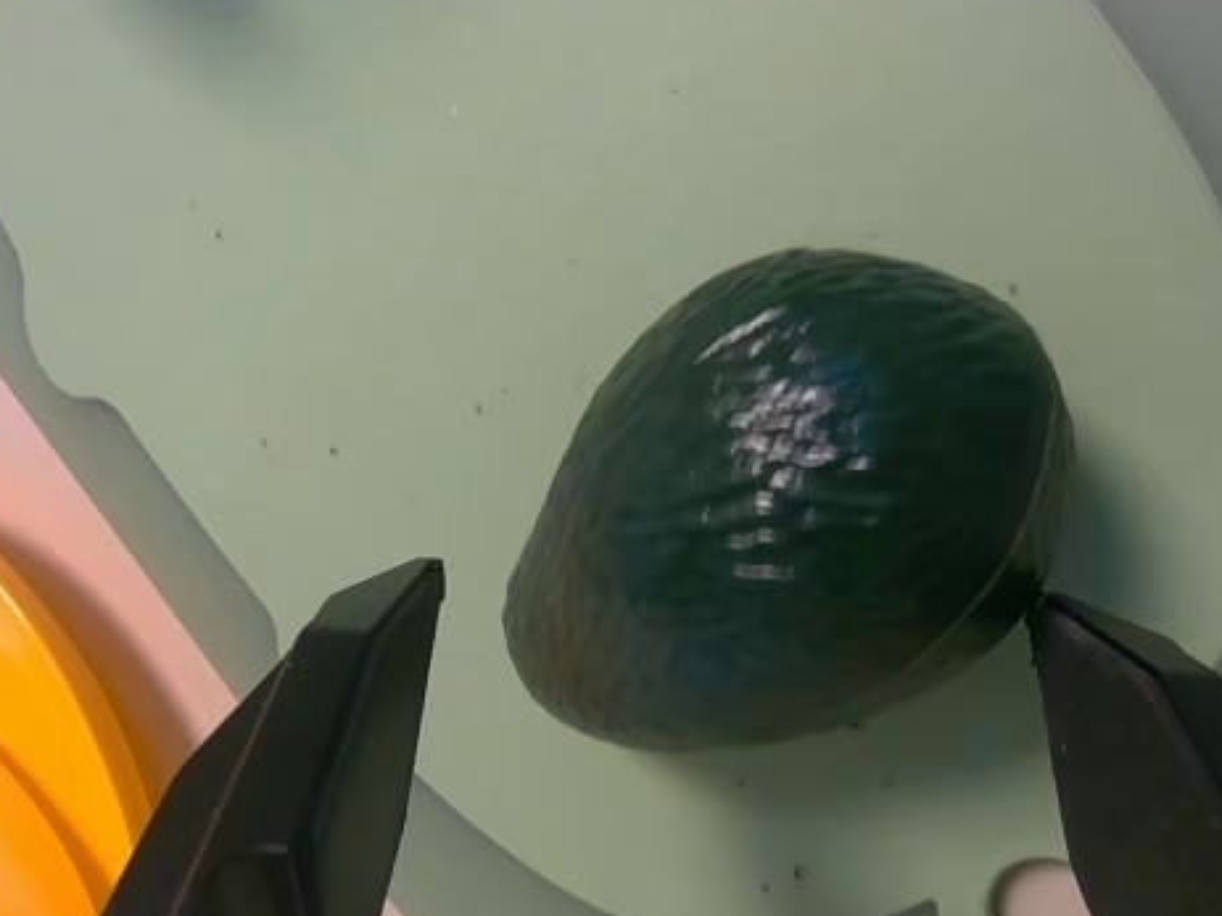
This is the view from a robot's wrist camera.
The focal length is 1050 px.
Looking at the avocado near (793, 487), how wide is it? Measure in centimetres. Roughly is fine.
Maybe 6 cm.

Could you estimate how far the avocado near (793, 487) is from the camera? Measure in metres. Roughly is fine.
It's 0.12 m away.

